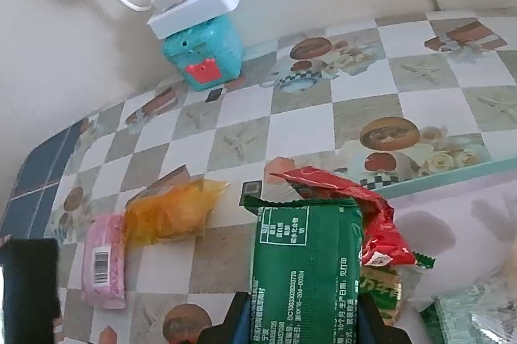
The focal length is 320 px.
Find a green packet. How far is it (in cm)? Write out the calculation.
Pixel: (306, 243)
Opposite edges: (251, 292), (357, 291)
Size in pixels = sqrt((357 - 251)^2 + (292 - 291)^2) = 106 px
Real size: about 3.8 cm
Distance = focal length * real size / size in pixels = 320 * 3.8 / 106 = 11.5 cm
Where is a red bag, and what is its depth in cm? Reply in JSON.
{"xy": [315, 187], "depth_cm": 15.6}
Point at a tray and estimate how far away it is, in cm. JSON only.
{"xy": [476, 198], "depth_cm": 21.7}
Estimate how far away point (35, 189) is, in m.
0.45
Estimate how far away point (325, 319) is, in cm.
10.5
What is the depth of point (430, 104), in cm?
26.9
